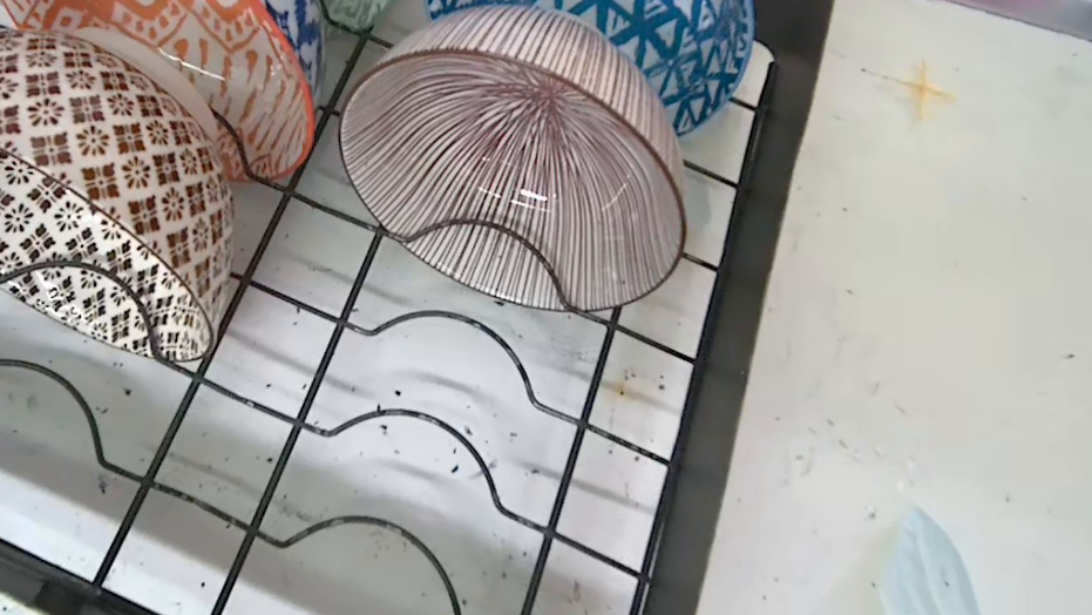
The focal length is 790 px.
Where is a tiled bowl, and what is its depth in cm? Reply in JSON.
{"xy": [504, 135], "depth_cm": 29.5}
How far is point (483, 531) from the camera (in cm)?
26.6
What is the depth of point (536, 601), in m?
0.25
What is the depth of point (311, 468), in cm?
26.8
